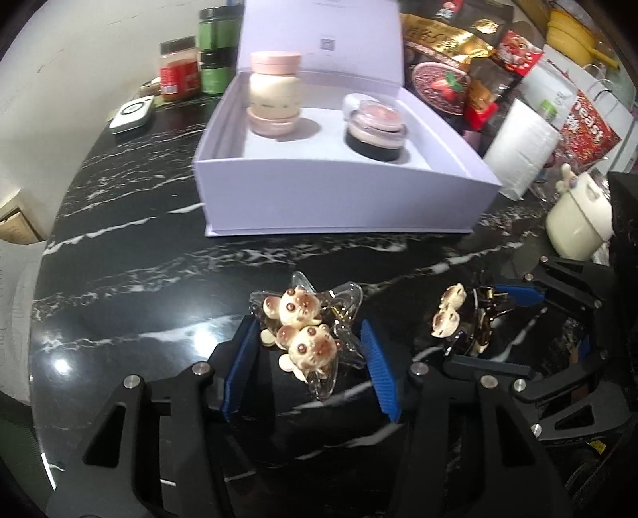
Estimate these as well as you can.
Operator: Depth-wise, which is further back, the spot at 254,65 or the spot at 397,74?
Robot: spot at 397,74
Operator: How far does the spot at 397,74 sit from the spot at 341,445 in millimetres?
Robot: 402
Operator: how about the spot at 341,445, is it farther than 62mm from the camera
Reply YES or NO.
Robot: YES
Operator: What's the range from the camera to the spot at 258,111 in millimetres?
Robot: 209
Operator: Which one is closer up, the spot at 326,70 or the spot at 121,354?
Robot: spot at 121,354
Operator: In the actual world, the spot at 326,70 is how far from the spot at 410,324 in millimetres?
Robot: 304
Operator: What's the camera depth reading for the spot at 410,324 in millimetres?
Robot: 139
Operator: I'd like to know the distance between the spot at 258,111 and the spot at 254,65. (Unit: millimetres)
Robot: 50
